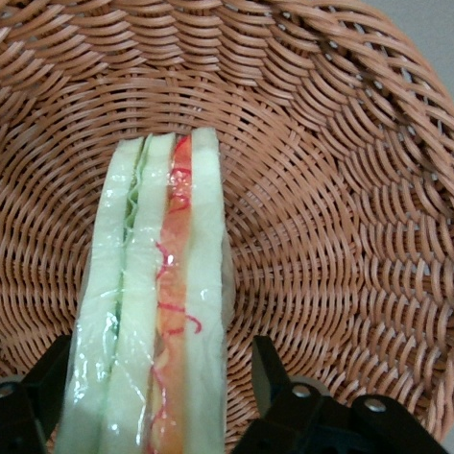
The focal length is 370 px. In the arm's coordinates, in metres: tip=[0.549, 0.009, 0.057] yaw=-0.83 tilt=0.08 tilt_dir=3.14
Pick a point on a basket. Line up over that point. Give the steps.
Basket: pixel (361, 211)
Where the gripper would land: (166, 347)
Gap right in the image ≈ 0.096 m
Gap up in the image ≈ 0.053 m
Image right, in the arm's axes = (cos(yaw), sin(yaw)) = (cos(-0.83), sin(-0.83)) = (0.675, -0.738)
Image up, in the arm's axes = (-sin(yaw), cos(yaw)) = (0.738, 0.675)
Move = gap right · image right + gap up · image up = 0.096 · (0.675, -0.738) + 0.053 · (0.738, 0.675) = (0.104, -0.035) m
New position = tip + move = (0.549, 0.009) + (0.104, -0.035) = (0.653, -0.026) m
Length of the move = √(0.104² + (-0.035)²) = 0.110 m
Already lined up (within 0.02 m)? 0.110 ≥ 0.02, so no
